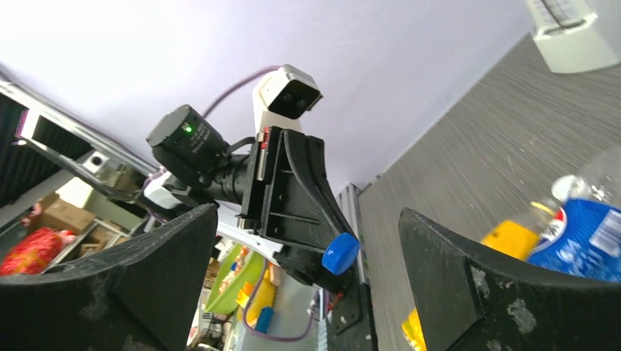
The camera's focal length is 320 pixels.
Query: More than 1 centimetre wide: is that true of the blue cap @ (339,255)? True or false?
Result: True.
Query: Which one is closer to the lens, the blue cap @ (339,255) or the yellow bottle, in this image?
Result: The blue cap.
